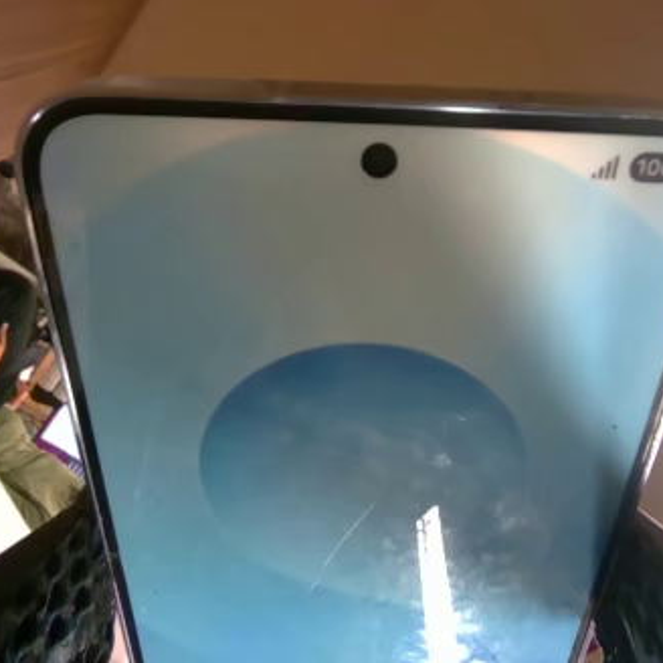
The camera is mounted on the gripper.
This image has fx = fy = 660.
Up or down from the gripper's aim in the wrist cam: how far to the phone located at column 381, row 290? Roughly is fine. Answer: 42 mm up.
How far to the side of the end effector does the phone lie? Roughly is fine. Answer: 3 mm to the right.
